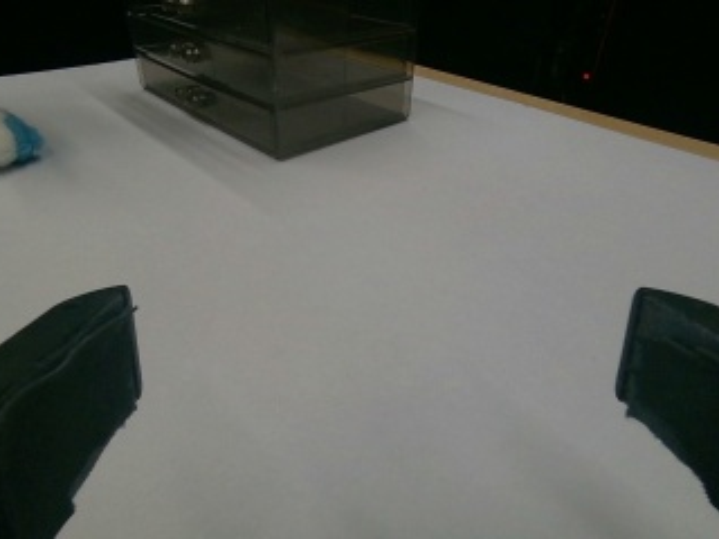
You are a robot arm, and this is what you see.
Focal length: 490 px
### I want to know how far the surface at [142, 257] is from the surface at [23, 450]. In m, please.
Around 0.194 m

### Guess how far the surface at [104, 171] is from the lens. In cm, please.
Around 31.8 cm

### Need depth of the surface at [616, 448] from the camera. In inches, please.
Around 6.3 in

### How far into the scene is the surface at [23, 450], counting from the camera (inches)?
Around 2.3 in

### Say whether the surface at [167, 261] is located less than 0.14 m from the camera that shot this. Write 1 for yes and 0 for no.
0

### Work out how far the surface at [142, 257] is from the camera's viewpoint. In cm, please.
Around 23.8 cm

